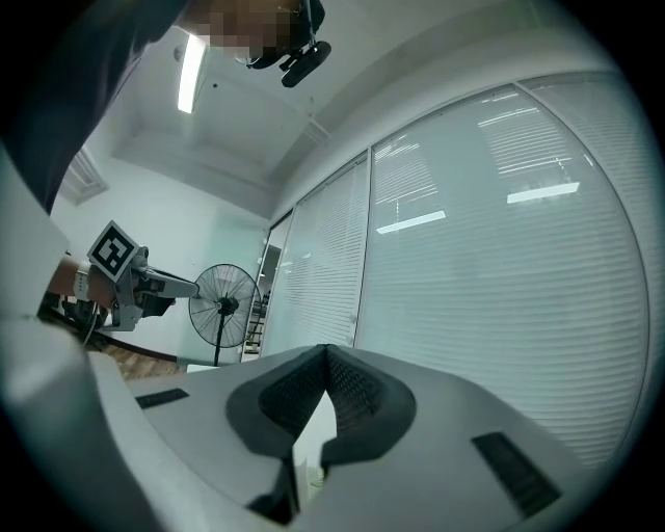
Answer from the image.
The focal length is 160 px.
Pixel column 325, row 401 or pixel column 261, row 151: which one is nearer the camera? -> Pixel column 325, row 401.
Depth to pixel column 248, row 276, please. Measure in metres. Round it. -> 1.30 m.
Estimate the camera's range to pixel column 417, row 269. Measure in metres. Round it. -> 0.55 m.
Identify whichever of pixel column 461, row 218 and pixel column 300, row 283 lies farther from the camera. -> Pixel column 300, row 283.
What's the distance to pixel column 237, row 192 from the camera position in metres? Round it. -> 2.22 m.
